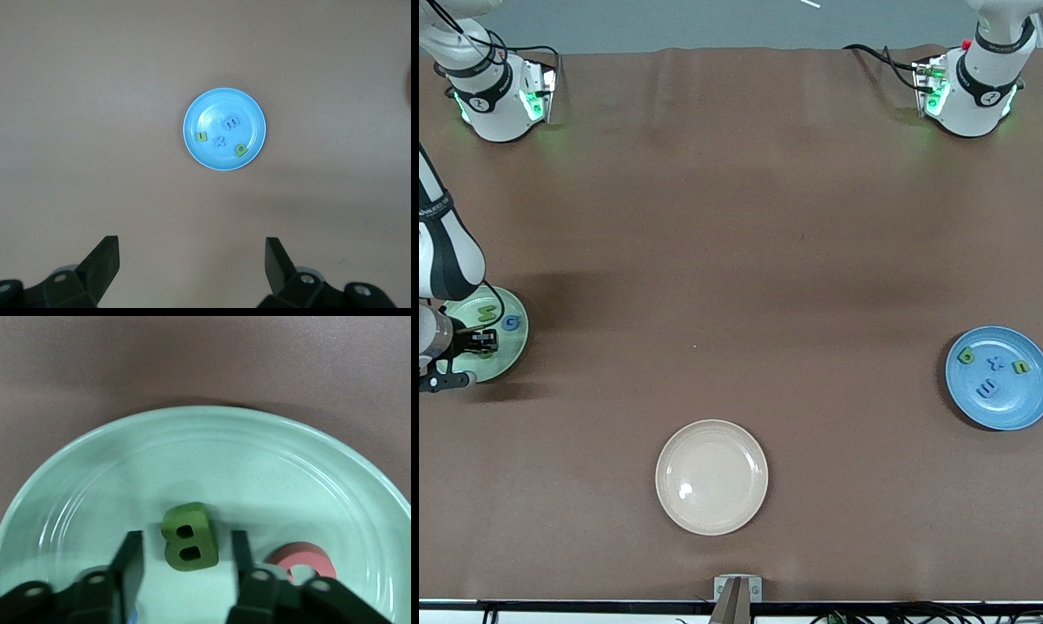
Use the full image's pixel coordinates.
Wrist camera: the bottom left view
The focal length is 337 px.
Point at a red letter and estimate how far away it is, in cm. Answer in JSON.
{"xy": [304, 559], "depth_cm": 15.5}
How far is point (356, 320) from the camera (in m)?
0.134
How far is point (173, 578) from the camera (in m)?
0.169
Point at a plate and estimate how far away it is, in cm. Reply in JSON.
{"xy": [188, 458], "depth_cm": 14.9}
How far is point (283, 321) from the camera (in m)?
0.136
